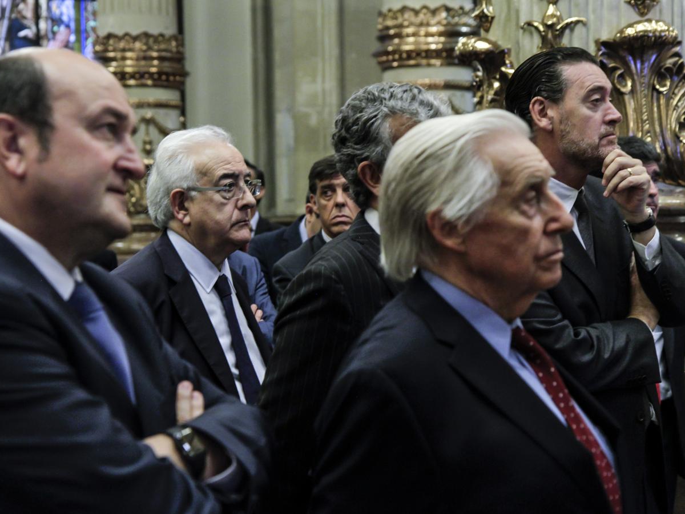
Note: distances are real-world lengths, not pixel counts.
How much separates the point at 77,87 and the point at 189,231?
210 cm

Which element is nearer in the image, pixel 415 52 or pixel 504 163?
pixel 504 163

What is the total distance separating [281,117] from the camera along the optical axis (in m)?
11.1

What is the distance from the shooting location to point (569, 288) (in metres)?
3.46

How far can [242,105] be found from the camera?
37.9ft

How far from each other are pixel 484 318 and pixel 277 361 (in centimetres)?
81

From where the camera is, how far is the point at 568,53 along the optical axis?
3736mm

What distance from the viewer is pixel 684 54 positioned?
5.11 metres

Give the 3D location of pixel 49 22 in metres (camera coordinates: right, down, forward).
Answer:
(-3.36, -2.69, 13.54)

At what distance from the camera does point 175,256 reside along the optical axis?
3.94 m

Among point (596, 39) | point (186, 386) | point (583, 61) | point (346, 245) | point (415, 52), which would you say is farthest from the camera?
point (415, 52)

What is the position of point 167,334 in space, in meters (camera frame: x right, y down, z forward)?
(-0.54, 0.24, 3.68)

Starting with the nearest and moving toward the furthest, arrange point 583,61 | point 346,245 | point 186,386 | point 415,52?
point 186,386 → point 346,245 → point 583,61 → point 415,52

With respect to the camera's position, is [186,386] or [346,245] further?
[346,245]

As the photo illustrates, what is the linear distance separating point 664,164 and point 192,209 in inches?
84.4

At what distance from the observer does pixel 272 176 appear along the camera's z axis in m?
11.3

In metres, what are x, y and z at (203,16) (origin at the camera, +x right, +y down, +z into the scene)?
(-1.36, -2.34, 11.54)

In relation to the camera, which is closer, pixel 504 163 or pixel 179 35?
pixel 504 163

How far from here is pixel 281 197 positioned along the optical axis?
11012 millimetres

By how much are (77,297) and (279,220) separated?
891cm

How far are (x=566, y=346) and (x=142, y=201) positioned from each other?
7.10m

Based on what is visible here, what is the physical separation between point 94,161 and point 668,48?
359cm

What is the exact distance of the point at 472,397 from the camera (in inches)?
89.3
